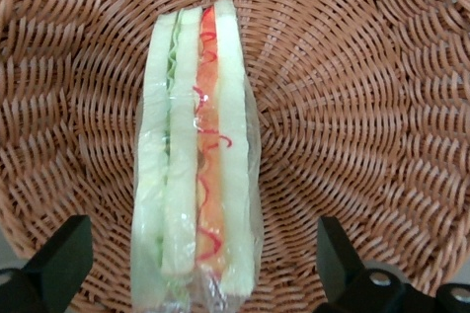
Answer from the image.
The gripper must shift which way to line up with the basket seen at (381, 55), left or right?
Right

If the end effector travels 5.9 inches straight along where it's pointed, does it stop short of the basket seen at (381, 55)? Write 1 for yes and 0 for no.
0

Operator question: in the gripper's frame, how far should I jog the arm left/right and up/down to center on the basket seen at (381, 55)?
Right: 4.0 inches / up: 2.6 inches

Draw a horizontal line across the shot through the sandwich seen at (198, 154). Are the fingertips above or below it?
Below

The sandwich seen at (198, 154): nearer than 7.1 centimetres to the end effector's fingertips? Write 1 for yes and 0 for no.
1

